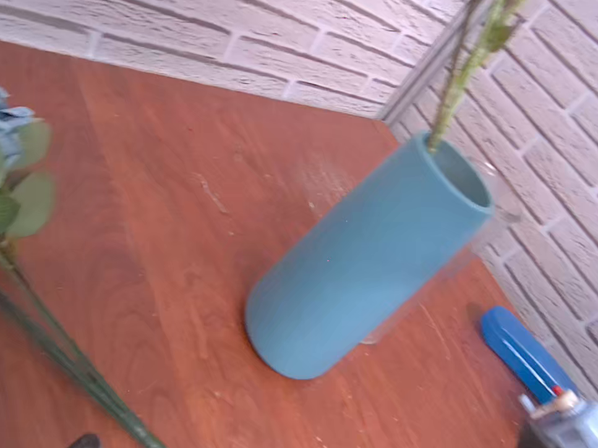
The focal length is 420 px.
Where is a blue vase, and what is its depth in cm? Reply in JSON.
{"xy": [415, 211], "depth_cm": 26.6}
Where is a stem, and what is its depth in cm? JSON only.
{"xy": [76, 365], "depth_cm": 27.9}
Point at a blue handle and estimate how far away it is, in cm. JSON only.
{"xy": [509, 340], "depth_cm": 56.9}
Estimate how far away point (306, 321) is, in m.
0.326
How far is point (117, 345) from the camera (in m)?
0.305
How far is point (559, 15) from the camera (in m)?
0.690
